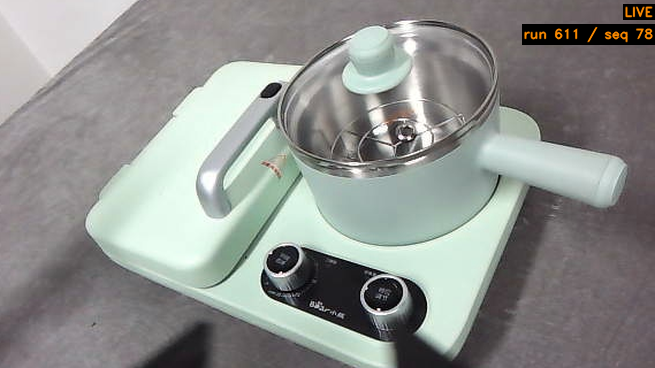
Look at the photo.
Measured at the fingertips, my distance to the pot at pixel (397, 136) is 28.2 cm.
